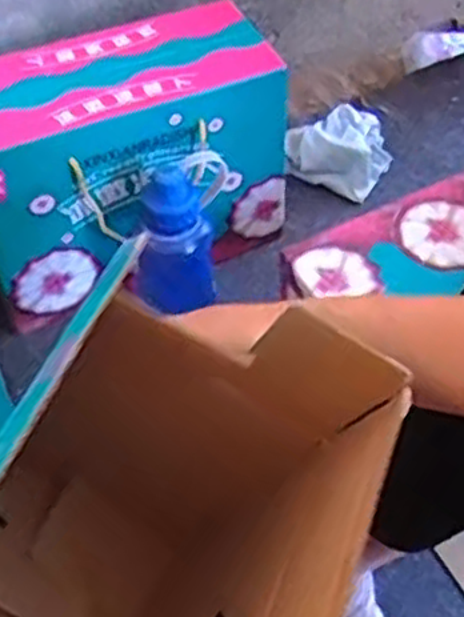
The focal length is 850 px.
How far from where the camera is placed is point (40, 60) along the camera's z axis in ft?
2.912

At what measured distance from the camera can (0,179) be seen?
81.9 cm

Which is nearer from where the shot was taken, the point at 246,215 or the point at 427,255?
the point at 427,255

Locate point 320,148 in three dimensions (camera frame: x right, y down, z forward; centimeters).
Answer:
(11.9, -21.5, 112.8)

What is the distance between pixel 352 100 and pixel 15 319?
1.891ft

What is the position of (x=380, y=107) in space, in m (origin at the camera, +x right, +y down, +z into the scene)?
(0.217, -0.294, 1.216)

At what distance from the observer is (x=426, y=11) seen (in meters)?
1.313

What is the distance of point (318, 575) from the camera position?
39.1 cm

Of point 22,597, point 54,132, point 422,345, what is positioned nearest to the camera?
point 422,345

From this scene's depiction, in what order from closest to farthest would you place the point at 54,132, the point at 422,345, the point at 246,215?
the point at 422,345 → the point at 54,132 → the point at 246,215

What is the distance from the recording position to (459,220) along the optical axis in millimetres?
887

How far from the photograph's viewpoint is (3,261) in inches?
35.67

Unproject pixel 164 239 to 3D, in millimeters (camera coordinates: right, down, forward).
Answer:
(-68, -72, 880)

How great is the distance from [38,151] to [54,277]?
18.1cm

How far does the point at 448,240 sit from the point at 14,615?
0.534 metres

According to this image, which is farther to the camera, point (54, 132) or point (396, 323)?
point (54, 132)

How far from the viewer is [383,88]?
1296mm

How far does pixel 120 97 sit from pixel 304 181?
0.366m

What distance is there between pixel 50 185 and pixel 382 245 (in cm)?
33.7

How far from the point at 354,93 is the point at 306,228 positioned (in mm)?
276

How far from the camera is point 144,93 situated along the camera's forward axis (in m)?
0.839

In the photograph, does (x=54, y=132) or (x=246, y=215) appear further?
(x=246, y=215)

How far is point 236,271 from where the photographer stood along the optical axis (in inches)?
42.43
